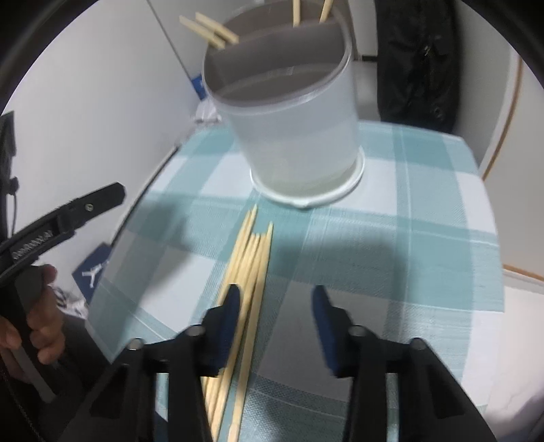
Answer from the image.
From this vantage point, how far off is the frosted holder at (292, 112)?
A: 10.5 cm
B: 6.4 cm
A

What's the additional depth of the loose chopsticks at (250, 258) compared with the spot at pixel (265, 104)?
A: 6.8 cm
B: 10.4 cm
A

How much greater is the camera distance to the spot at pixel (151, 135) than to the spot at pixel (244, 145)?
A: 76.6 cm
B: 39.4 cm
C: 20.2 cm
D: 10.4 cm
A

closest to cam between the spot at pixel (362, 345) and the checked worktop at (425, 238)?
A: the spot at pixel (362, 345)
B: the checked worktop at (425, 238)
A

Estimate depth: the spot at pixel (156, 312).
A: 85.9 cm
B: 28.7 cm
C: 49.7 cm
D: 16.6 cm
D

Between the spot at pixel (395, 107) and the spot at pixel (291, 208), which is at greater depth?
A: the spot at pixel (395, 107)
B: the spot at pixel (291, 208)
A

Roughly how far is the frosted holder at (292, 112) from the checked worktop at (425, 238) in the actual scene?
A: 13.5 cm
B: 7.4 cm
A

